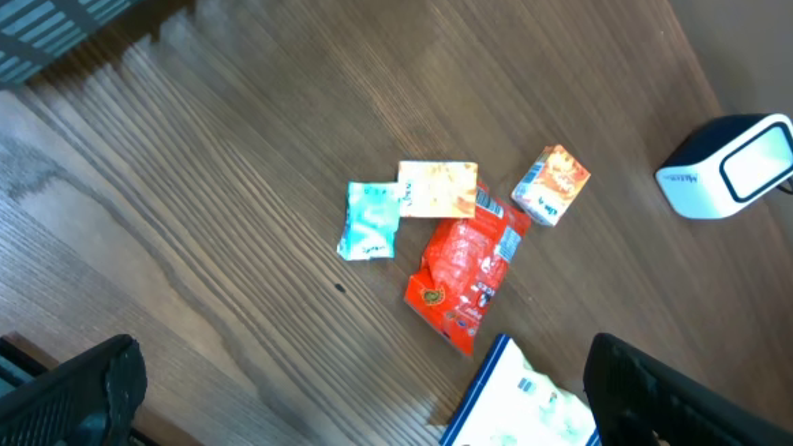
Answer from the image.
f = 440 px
Prompt: Should the TCP slide left or right to align with the red pouch? Return JSON.
Response: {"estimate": "right"}

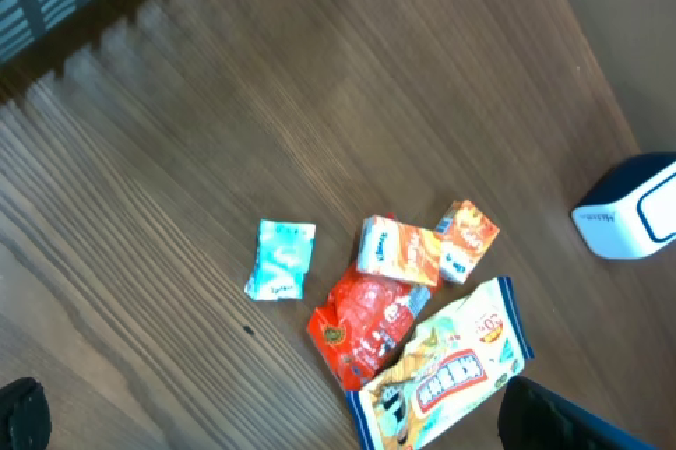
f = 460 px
Prompt: Should the TCP slide left or right to align with the orange carton located at (467, 231)? Return JSON.
Response: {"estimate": "right"}

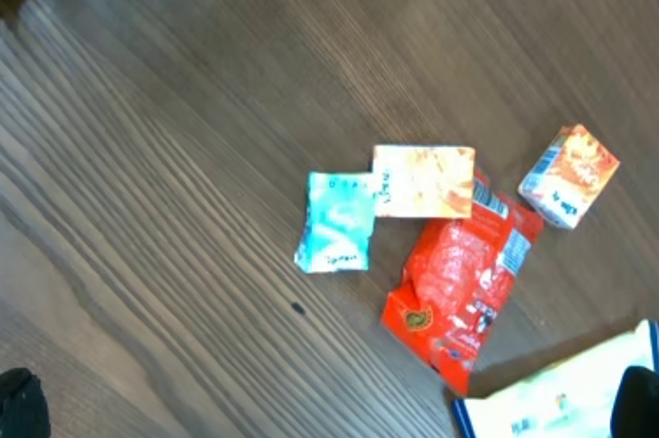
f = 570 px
Prompt: Should the TCP slide left or right to align with the orange carton located at (565, 181)? Return JSON.
Response: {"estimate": "right"}

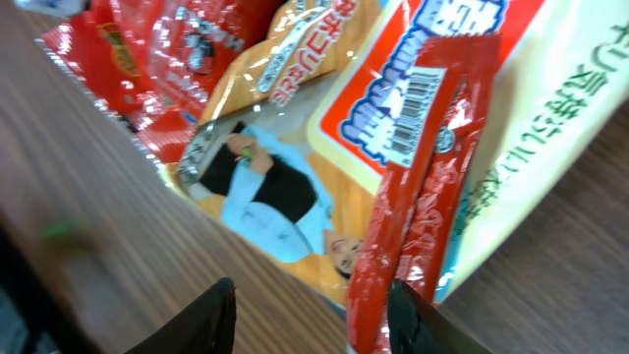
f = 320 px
Prompt: Should the TCP slide left or right to align with the red packet located at (435, 74)? Return JSON.
Response: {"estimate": "right"}

